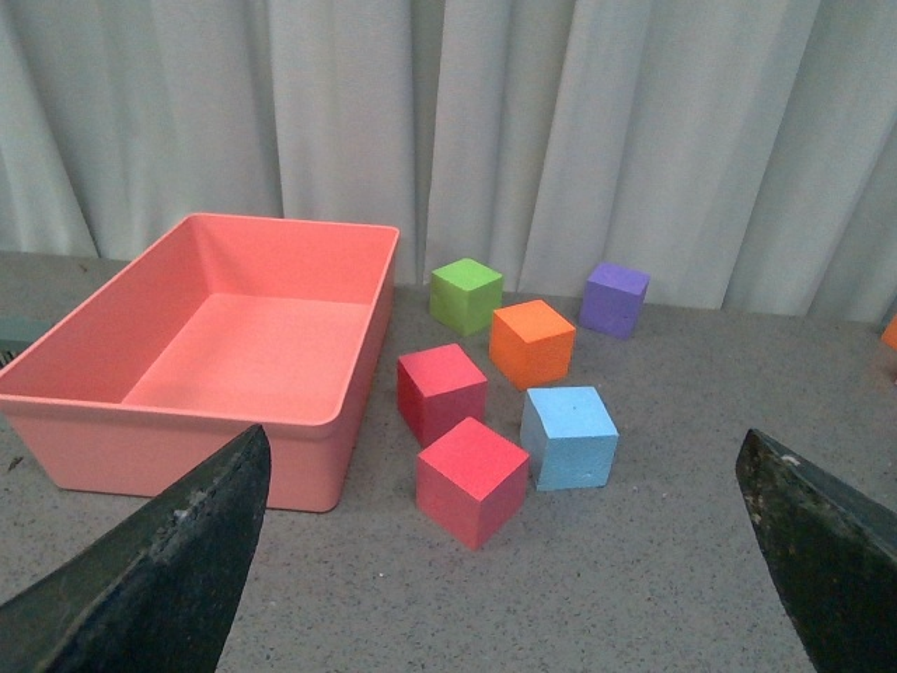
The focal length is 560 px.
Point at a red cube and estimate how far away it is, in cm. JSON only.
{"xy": [471, 470], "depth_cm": 39.5}
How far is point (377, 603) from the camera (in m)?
0.37
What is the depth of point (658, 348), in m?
0.65
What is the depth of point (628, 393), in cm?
57.2
